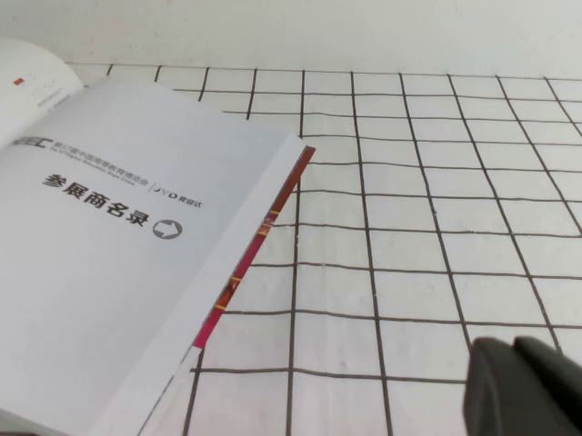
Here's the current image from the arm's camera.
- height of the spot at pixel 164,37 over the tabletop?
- 1 inch.
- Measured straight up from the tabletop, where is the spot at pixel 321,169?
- 0 inches.
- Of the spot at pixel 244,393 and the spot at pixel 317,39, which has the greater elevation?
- The spot at pixel 317,39.
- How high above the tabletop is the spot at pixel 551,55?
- 1 inch.
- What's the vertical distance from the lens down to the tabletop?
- 10 inches.
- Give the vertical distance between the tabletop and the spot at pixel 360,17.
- 2 inches.
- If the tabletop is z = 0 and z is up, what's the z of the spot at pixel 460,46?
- 1 inch.
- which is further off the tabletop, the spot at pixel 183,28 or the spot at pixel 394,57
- The spot at pixel 183,28.
